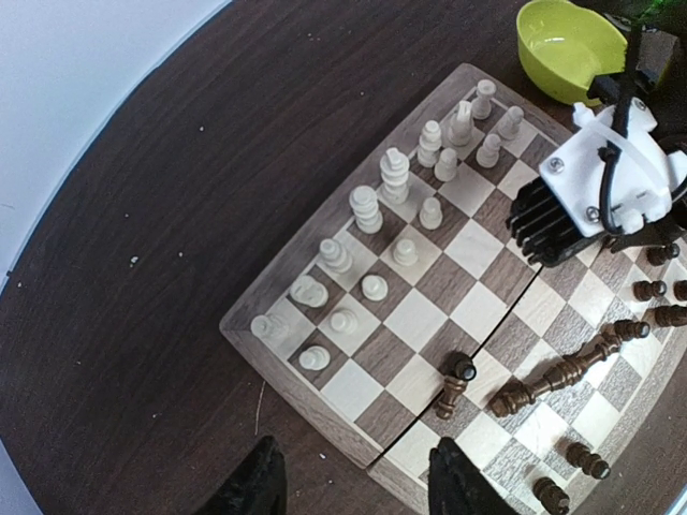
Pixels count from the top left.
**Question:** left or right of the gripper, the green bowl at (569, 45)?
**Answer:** Right

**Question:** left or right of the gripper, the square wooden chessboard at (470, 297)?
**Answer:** Right

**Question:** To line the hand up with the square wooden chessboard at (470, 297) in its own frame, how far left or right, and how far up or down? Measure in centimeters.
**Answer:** Right by 7.3 centimeters, down by 2.3 centimeters

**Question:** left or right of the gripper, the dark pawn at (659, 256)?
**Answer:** Right

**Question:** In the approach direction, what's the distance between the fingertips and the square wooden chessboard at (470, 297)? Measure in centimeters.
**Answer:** 13.4 centimeters

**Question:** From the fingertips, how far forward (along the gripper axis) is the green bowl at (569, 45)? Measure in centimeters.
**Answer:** 26.2 centimeters

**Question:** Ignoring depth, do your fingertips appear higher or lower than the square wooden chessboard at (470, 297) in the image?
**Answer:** Lower

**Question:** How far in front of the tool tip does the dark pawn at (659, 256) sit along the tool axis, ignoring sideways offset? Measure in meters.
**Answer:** 0.123 meters

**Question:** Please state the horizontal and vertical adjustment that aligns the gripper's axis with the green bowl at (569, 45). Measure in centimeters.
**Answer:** Right by 20.2 centimeters, up by 17.3 centimeters

